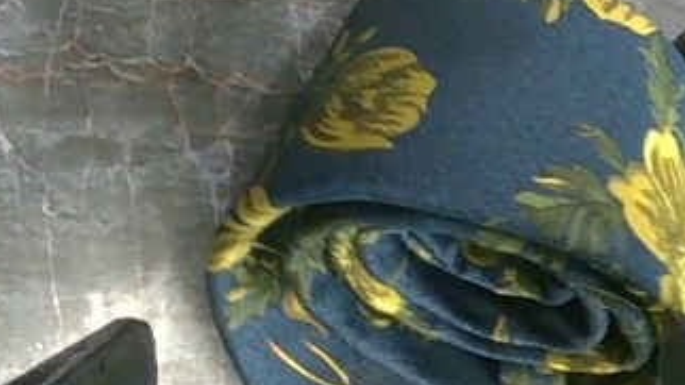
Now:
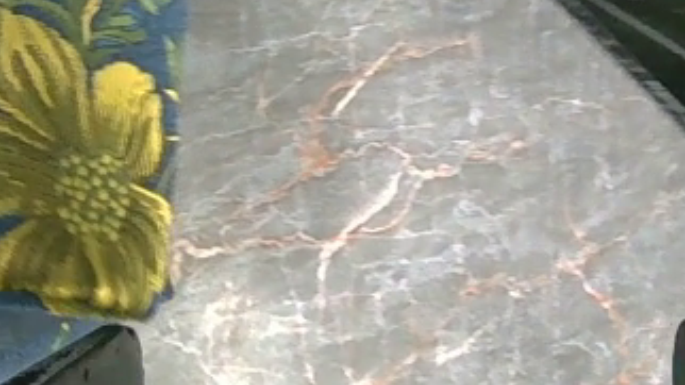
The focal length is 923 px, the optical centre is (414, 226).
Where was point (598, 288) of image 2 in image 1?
out of view
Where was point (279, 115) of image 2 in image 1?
hidden
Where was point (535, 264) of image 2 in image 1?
out of view
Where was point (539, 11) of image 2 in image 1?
out of view
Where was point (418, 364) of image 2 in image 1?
out of view
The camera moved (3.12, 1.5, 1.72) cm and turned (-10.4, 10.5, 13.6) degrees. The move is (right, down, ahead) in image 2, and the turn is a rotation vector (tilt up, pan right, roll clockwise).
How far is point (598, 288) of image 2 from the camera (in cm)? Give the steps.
Match in image 1: out of view, so can't triangulate
Depth by eye ≈ 37.1 cm
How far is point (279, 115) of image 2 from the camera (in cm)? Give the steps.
Match in image 1: hidden, so can't triangulate
Depth by eye ≈ 24.2 cm
